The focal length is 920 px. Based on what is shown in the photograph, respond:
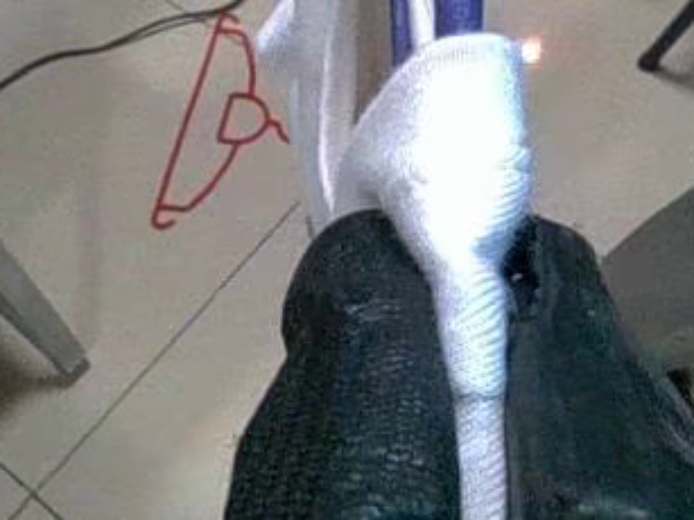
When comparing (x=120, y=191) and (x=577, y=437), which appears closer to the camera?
(x=577, y=437)

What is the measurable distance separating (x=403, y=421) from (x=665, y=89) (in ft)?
3.789

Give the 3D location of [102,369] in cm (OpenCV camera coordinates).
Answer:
(-25.4, 11.3, 97.0)

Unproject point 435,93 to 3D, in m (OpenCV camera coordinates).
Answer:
(0.007, -0.014, 0.075)

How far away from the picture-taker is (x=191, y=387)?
0.960 m

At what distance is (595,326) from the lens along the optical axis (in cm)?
6.8

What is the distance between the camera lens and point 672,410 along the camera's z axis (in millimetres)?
66

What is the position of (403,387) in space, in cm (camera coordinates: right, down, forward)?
(0.4, 0.9, 6.6)

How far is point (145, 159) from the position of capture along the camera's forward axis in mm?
1089

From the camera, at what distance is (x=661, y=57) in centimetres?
110.4

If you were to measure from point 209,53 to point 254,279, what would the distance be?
13.27 inches

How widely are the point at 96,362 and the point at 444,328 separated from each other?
0.945 meters

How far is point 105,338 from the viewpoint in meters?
0.985

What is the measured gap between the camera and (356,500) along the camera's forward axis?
2.35 inches

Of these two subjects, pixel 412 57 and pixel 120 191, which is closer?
pixel 412 57

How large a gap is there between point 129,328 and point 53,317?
129mm

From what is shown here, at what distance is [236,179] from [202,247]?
0.098 metres

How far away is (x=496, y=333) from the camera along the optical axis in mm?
71

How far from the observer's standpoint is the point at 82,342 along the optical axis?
3.226ft
